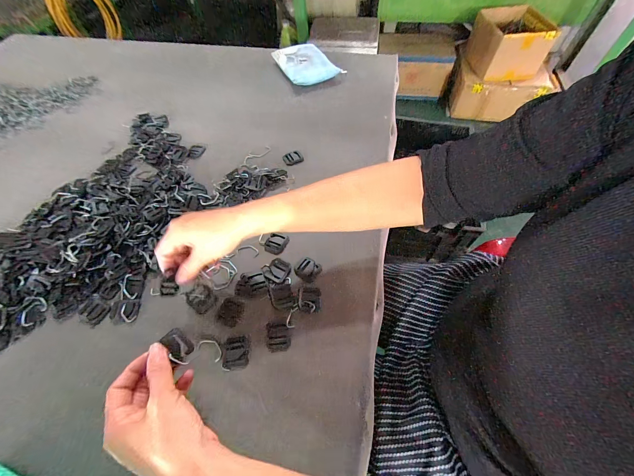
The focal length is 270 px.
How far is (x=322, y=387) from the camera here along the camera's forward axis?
1.066ft

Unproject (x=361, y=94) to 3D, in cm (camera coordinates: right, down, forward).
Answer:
(10.6, -34.1, 64.5)

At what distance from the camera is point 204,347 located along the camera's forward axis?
343 mm

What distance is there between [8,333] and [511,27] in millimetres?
1888

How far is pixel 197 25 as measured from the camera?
211.5cm

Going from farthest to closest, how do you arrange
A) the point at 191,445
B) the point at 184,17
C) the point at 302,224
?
the point at 184,17
the point at 302,224
the point at 191,445

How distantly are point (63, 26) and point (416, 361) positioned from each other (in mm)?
2188

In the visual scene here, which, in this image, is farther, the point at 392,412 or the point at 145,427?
the point at 392,412

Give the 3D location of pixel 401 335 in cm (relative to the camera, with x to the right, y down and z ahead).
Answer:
(14.1, 16.3, 45.4)

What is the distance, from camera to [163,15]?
6.537 feet

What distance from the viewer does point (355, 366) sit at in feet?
1.105

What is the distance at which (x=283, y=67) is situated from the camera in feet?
2.184

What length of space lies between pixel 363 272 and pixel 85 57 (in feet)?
3.115

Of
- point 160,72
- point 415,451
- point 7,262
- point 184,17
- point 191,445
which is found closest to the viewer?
point 191,445

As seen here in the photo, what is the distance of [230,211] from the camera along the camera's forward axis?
0.316 m

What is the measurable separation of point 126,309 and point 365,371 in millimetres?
326

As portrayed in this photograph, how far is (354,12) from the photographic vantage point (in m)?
1.602

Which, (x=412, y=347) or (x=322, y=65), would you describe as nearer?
(x=412, y=347)

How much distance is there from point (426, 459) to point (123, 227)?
0.539 m

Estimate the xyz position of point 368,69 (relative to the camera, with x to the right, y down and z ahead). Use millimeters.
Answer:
(127, -419, 675)

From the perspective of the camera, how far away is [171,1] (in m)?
1.808

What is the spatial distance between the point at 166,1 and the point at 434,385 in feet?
8.743
